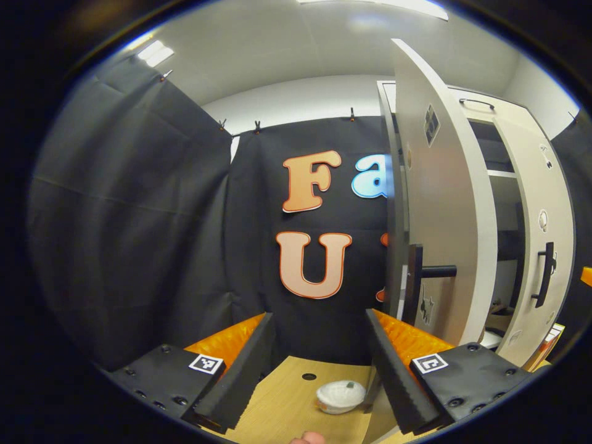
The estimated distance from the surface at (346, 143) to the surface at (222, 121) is 0.934 metres.
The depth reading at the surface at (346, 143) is 0.974 metres.
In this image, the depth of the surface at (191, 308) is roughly 0.757 metres.
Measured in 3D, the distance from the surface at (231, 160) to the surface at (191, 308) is 1.033 metres.
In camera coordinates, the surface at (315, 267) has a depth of 0.903 metres.
